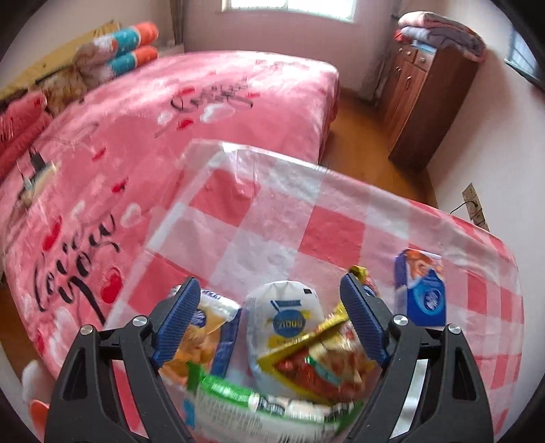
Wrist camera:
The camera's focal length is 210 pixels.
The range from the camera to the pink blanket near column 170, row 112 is 50.7 centimetres.
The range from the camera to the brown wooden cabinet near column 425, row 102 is 83.1 centimetres.
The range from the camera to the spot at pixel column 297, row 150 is 42.2 centimetres.
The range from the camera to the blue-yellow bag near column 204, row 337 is 12.7 centimetres.
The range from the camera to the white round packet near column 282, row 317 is 12.6 centimetres.
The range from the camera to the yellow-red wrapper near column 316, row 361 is 10.0 centimetres.
